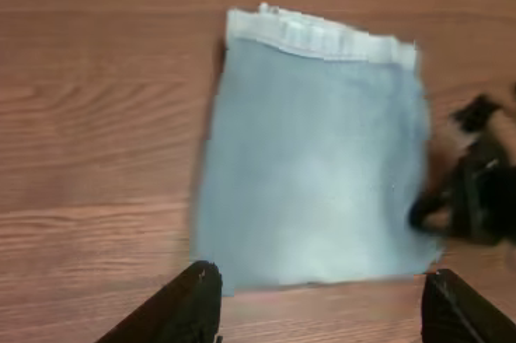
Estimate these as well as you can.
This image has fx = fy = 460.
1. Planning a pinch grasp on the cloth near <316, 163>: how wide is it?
Around 250 millimetres, I'd say.
